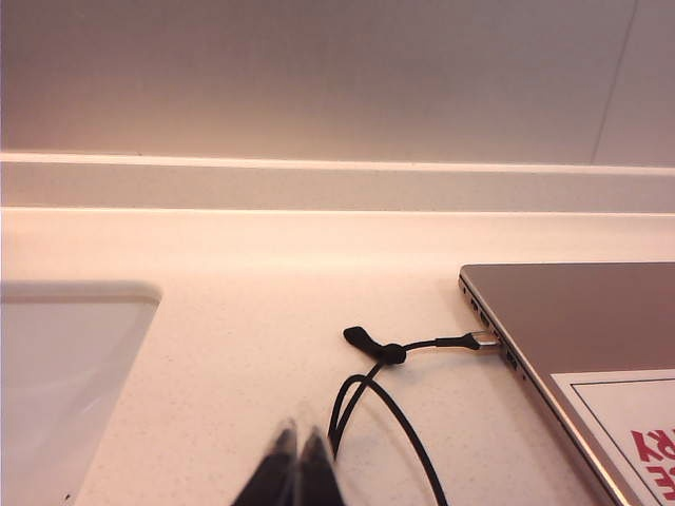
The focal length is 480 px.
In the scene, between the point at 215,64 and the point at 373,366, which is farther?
the point at 215,64

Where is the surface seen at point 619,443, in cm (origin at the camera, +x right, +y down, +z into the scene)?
(12.5, 8.7, 22.1)

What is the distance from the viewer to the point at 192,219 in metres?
0.487

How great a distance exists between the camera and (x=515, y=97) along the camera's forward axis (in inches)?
20.00

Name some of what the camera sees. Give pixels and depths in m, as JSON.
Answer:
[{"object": "small black bead", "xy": [392, 354], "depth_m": 0.295}, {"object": "white sticker", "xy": [633, 439], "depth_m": 0.223}]

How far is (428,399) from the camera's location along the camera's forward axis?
0.272 m

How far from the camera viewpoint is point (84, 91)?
464 millimetres

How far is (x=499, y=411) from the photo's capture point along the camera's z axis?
10.48 inches

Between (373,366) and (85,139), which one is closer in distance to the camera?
(373,366)

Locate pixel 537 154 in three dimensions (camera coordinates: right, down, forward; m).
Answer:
(0.214, -0.112, 0.539)

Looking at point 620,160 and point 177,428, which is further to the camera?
point 620,160

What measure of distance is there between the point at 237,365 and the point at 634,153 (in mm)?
508

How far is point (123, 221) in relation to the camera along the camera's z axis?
0.473 m

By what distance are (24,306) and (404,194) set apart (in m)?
0.361

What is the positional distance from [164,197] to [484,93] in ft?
1.154

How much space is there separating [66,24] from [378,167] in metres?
0.321

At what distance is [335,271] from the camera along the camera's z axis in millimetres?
404

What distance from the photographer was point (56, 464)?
0.223m
